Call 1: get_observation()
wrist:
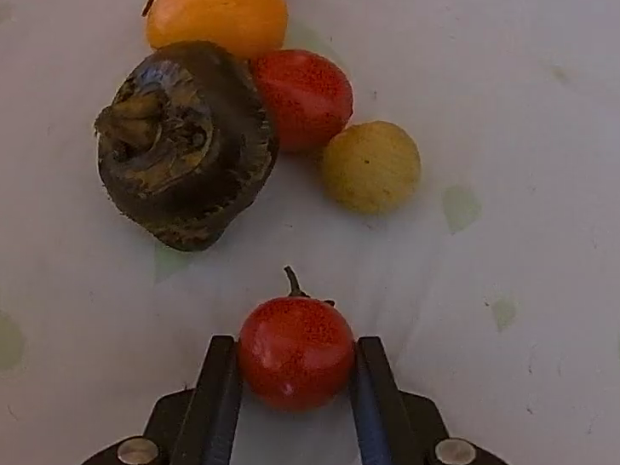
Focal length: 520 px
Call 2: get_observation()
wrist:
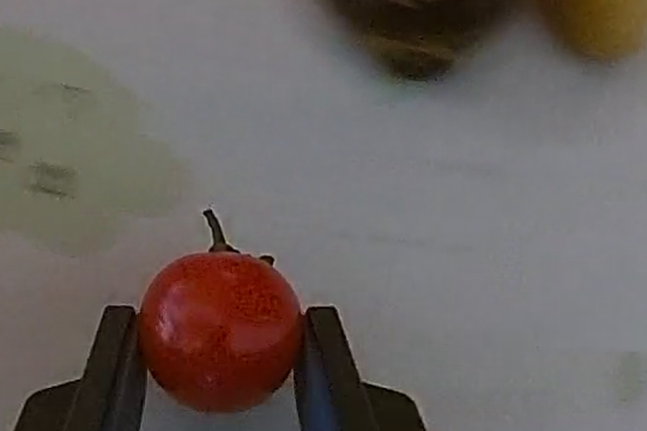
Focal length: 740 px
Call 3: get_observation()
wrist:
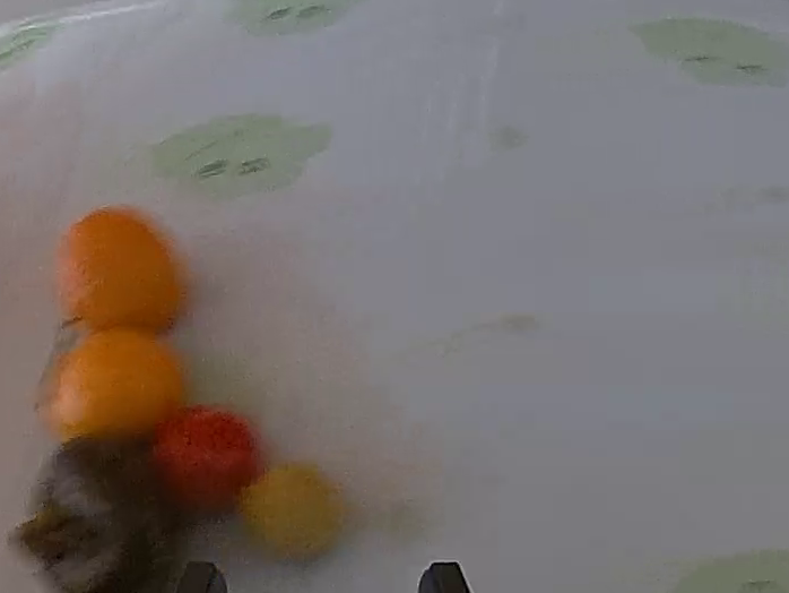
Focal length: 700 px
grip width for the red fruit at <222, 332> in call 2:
0.026 m
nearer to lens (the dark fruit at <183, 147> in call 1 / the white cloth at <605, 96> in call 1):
the dark fruit
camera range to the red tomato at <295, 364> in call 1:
0.107 m
